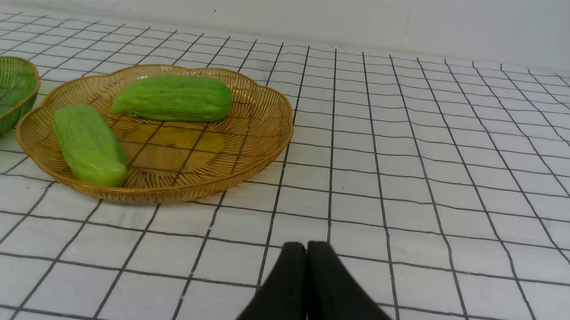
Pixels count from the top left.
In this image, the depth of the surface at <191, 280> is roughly 0.287 meters.
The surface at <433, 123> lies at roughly 0.524 meters from the camera.
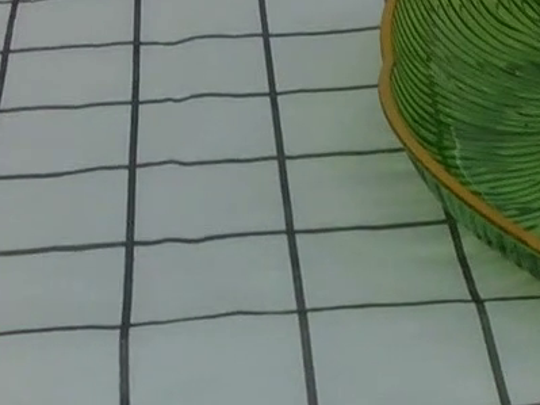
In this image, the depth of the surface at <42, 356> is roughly 0.322 meters.
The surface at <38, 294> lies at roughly 0.343 meters from the camera.
